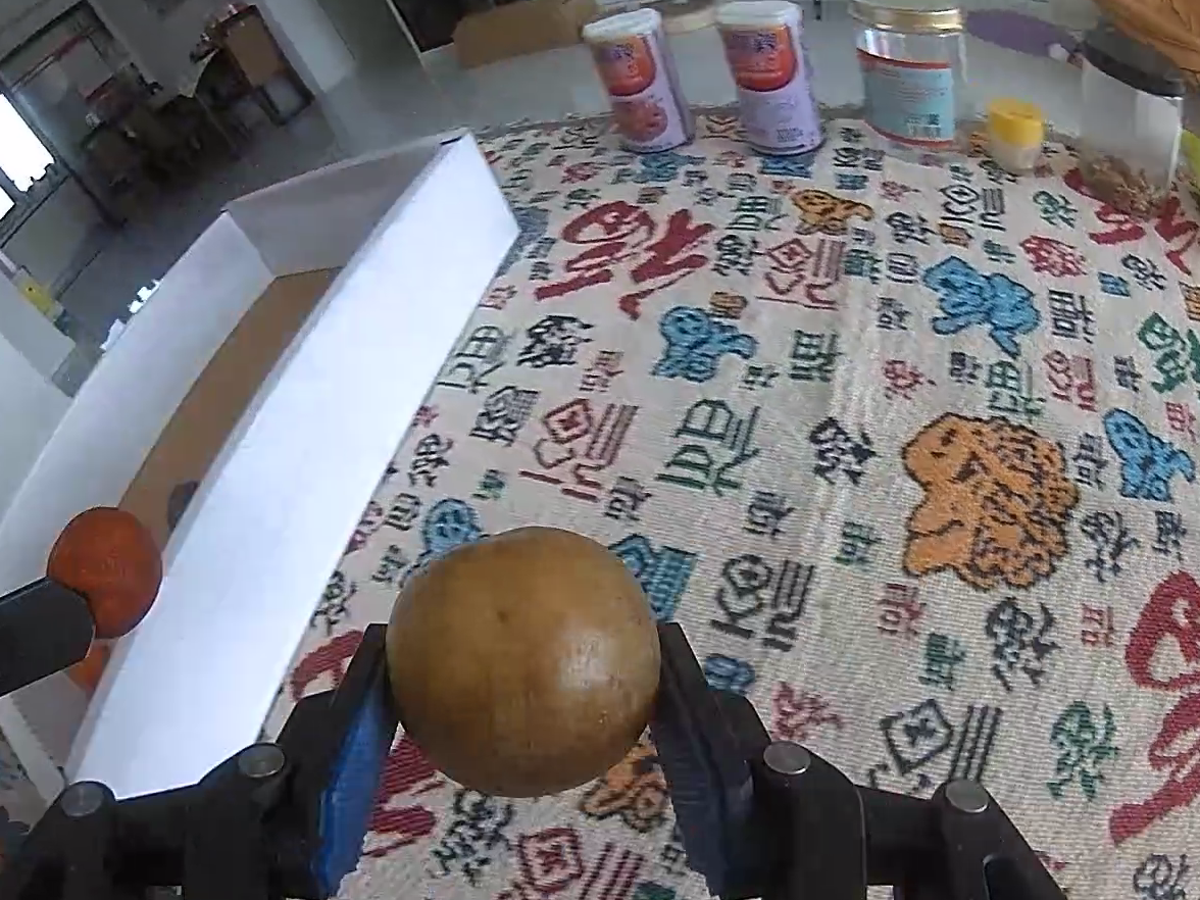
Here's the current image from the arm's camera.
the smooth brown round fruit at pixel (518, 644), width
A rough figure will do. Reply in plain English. Best guess: 0.05 m.
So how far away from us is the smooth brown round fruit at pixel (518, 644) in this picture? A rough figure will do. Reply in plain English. Depth: 0.10 m.
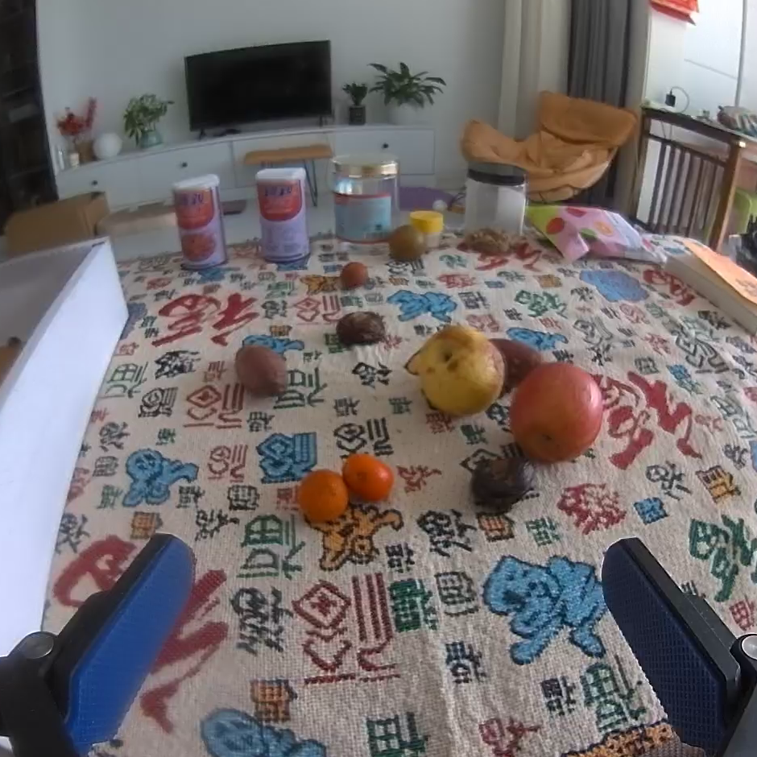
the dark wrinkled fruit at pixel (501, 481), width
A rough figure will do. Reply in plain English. Best guess: 0.04 m.
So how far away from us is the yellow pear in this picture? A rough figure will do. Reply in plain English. Depth: 0.35 m.
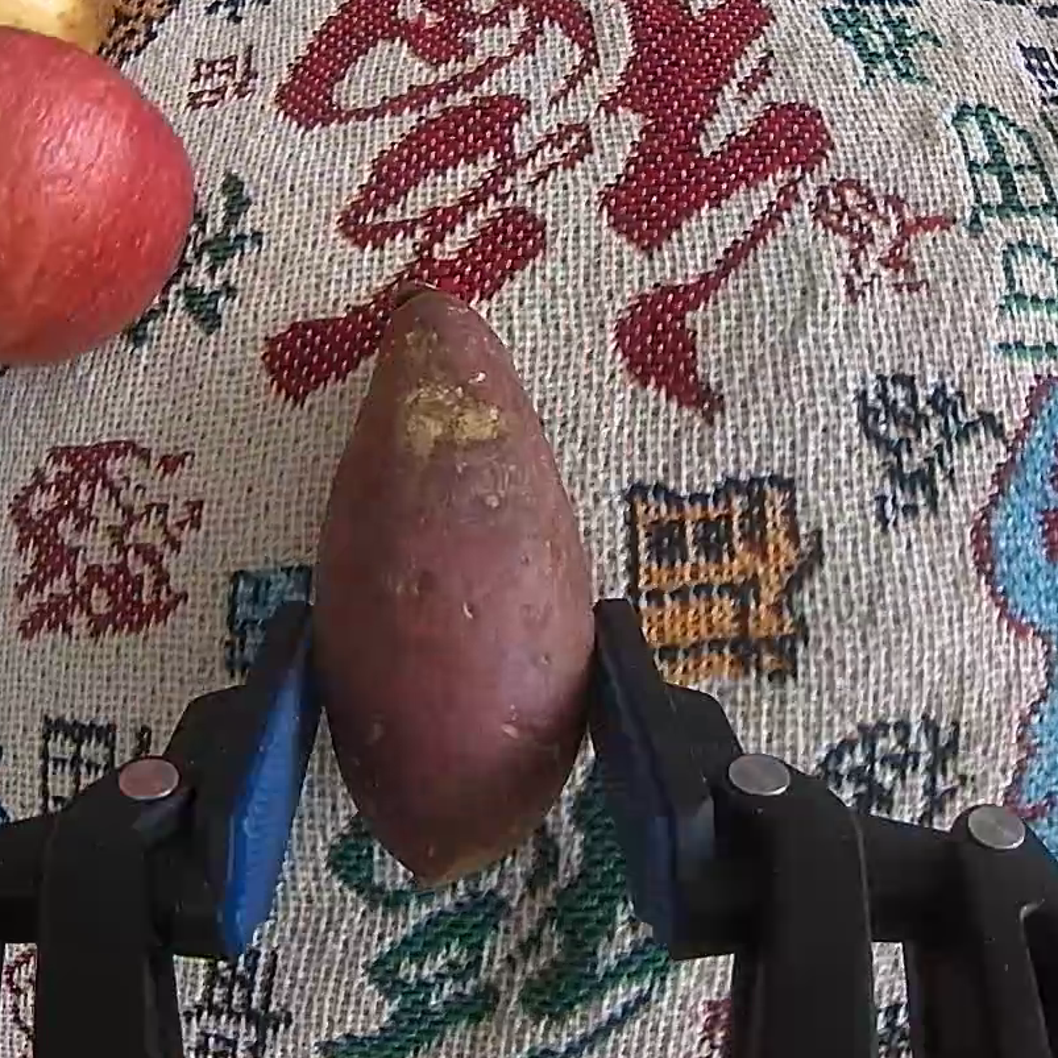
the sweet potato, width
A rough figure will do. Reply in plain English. Best guess: 0.04 m.
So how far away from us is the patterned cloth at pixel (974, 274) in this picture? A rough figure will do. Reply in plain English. Depth: 0.13 m.
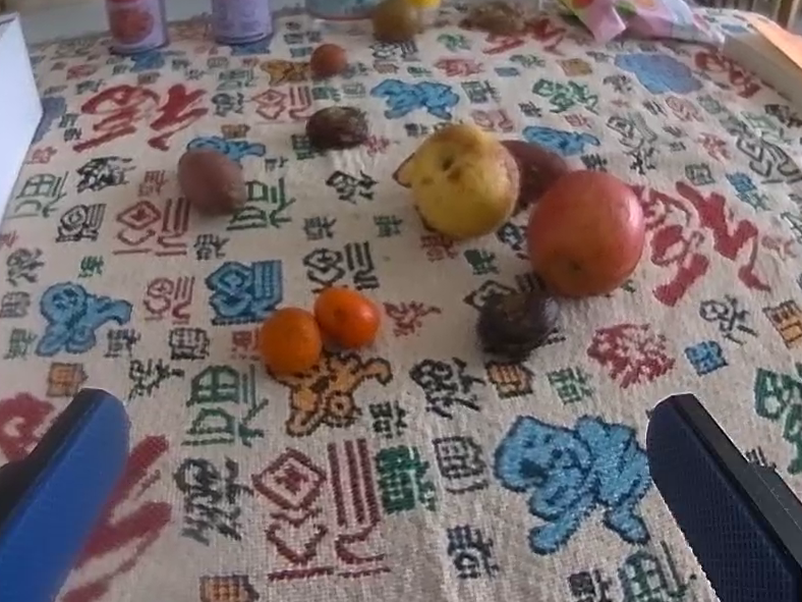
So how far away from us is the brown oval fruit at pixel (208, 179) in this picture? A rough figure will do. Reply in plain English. Depth: 0.38 m.
